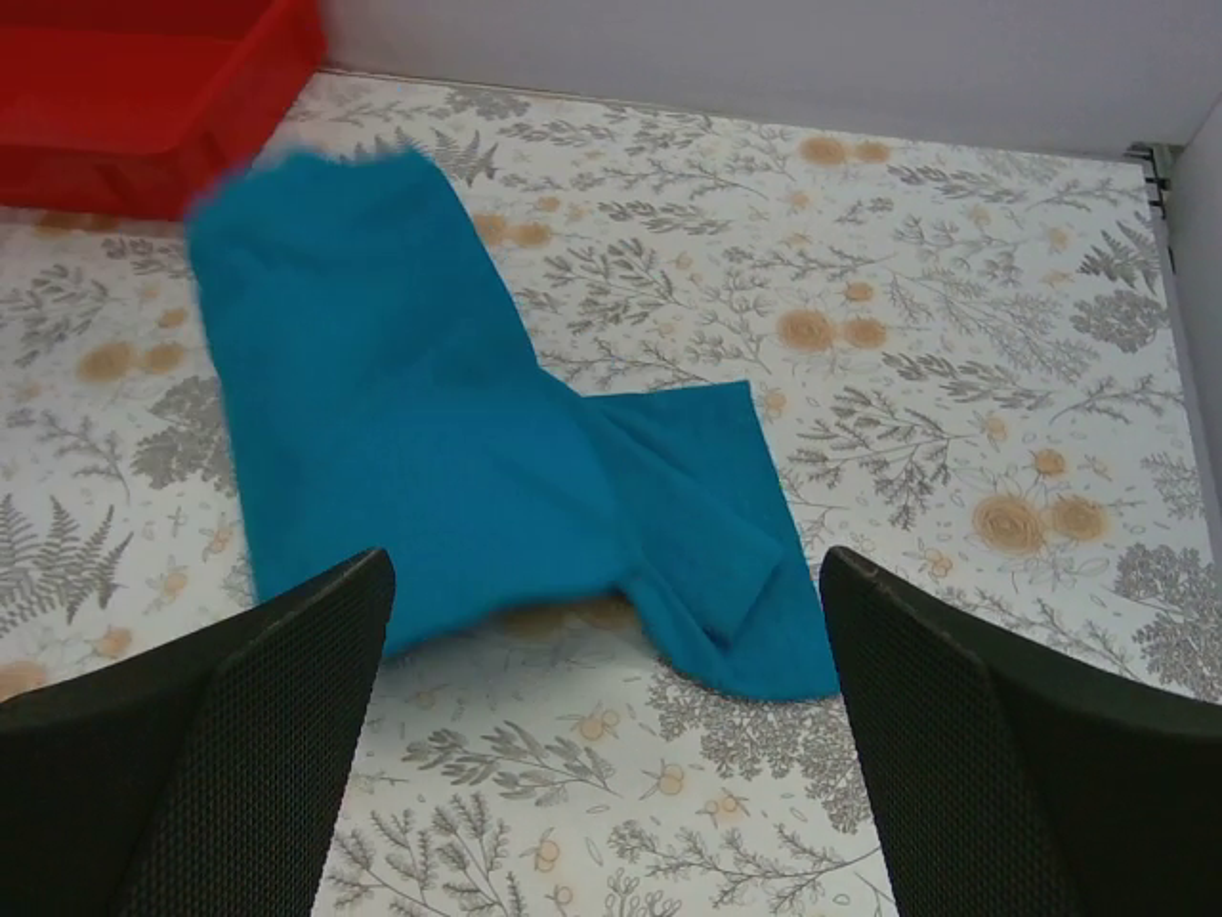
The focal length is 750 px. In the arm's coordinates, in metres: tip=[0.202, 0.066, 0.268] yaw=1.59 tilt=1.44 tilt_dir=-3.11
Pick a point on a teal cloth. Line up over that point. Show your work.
Teal cloth: at (401, 425)
Spot straight below the gripper: (634, 791)
Offset right in the image ≈ -0.132 m
Offset up in the image ≈ 0.191 m
Image right, in the arm's axes = (cos(yaw), sin(yaw)) = (cos(1.59), sin(1.59)) = (-0.019, 1.000)
Image up, in the arm's axes = (-sin(yaw), cos(yaw)) = (-1.000, -0.019)
Move = offset right × image right + offset up × image up = -0.132 × (-0.019, 1.000) + 0.191 × (-1.000, -0.019) = (-0.188, -0.136) m
New position = tip + move = (0.202, 0.066) + (-0.188, -0.136) = (0.014, -0.070) m
Distance to move = √((-0.188)² + (-0.136)²) = 0.232 m
Lined up to begin with (within 0.02 m)? 0.232 ≥ 0.02, so no
